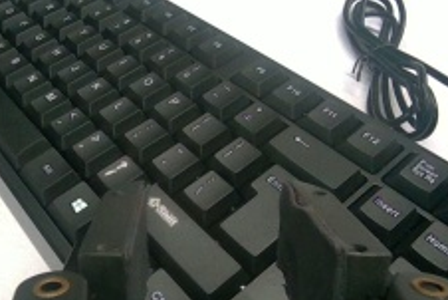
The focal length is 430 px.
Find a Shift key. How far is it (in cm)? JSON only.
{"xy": [189, 253], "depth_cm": 13.9}
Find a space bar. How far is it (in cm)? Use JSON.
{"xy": [20, 140], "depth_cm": 18.0}
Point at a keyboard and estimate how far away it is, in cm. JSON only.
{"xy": [108, 94], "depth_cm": 19.0}
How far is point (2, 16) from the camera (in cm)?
24.1
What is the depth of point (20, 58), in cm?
21.5
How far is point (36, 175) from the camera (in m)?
0.166
